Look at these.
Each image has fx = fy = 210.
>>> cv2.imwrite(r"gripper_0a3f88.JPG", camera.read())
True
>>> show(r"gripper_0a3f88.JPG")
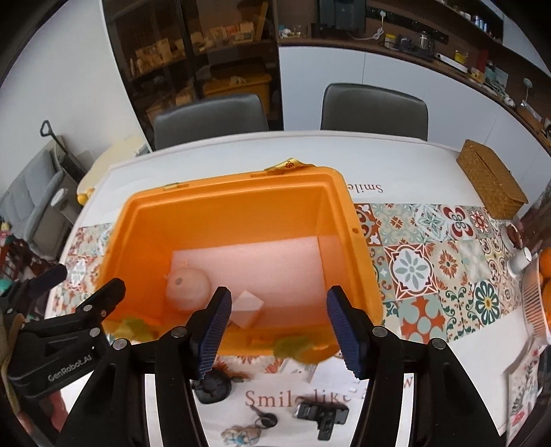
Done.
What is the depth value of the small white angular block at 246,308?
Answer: 26.5 centimeters
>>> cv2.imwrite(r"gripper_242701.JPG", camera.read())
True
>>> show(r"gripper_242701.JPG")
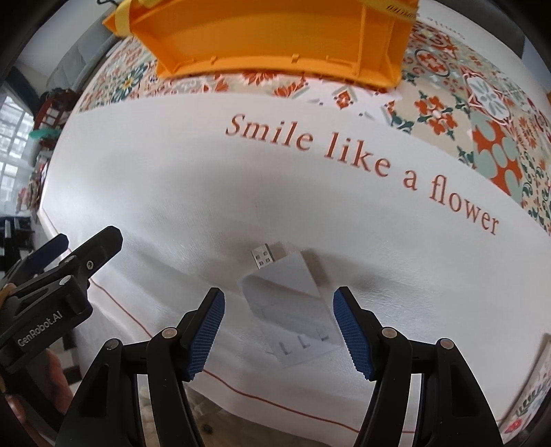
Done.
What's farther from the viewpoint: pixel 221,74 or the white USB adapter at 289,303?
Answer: pixel 221,74
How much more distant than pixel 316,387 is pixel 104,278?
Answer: 5.2 centimeters
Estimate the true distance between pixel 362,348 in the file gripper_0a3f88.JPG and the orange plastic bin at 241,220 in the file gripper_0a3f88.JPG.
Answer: 25.0 centimeters
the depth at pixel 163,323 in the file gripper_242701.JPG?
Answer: 17.2 centimeters
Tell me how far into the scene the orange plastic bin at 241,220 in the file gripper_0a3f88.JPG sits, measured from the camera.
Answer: 29.4 centimeters
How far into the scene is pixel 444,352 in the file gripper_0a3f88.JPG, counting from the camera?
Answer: 5.4 centimeters
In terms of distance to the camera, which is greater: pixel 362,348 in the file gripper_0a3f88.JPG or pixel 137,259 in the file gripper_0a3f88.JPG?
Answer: pixel 137,259 in the file gripper_0a3f88.JPG
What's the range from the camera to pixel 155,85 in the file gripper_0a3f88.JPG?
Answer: 95.2 centimeters
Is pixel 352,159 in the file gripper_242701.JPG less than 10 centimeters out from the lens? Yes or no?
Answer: no
